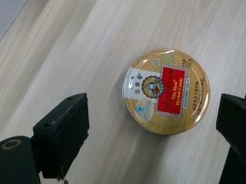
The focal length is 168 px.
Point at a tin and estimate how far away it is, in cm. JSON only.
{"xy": [166, 90], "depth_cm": 13.2}
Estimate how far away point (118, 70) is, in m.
0.157
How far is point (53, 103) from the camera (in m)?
0.149
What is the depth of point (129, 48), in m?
0.161
